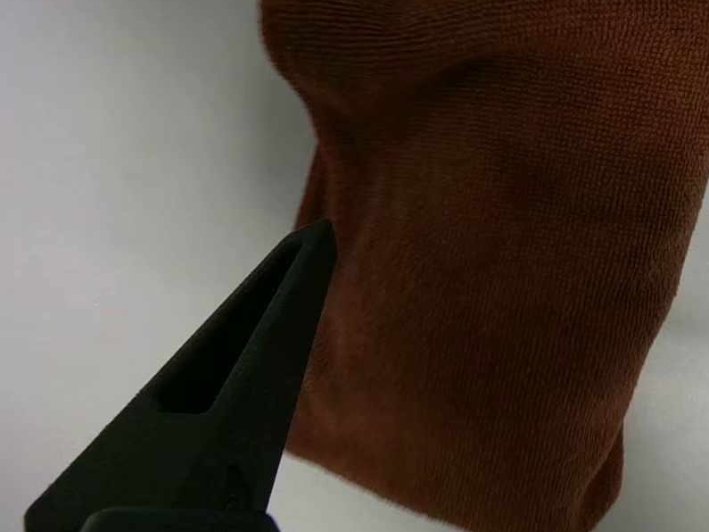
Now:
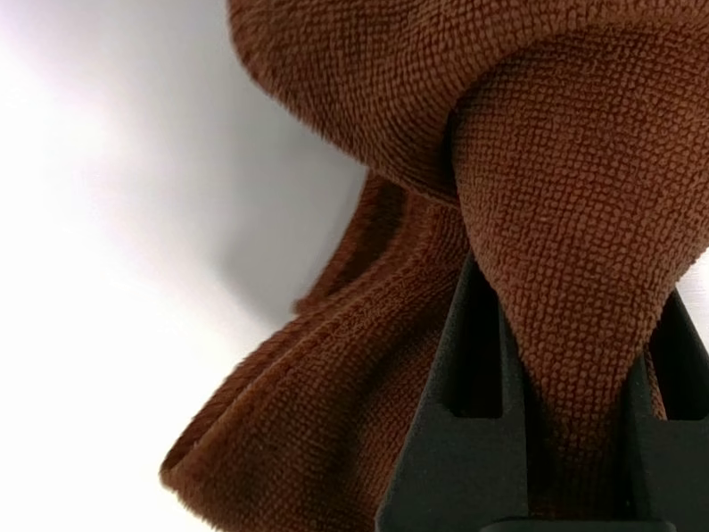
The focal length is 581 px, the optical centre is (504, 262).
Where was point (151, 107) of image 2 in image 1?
[264, 124]
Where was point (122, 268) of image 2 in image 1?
[232, 254]
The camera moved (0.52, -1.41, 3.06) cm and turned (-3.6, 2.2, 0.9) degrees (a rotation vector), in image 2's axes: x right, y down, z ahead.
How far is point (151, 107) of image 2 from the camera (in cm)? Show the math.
In image 1: (264, 124)
Lens distortion: small
Without the rotation = (264, 124) rotated by (3.6, -2.2, -0.9) degrees = (231, 86)
Shift in x = 231 − 151 = 80 px
Pixels from centre = 231 − 504 = -273 px
Depth = (focal length × move right − pixels from centre × move ahead) ÷ shift = (581 × 0.52 − (-273) × 3.06) ÷ 80 = (302.12 − (-835.38)) ÷ 80 = 1137.5 ÷ 80 = 14.2 cm
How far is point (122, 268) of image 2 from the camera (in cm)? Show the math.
In image 1: (232, 254)
Lens distortion: small
Without the rotation = (232, 254) rotated by (3.6, -2.2, -0.9) degrees = (203, 221)
Shift in x = 203 − 122 = 81 px
Pixels from centre = 203 − 504 = -301 px
Depth = (focal length × move right − pixels from centre × move ahead) ÷ shift = (581 × 0.52 − (-301) × 3.06) ÷ 81 = (302.12 − (-921.06)) ÷ 81 = 1223.18 ÷ 81 = 15.1 cm
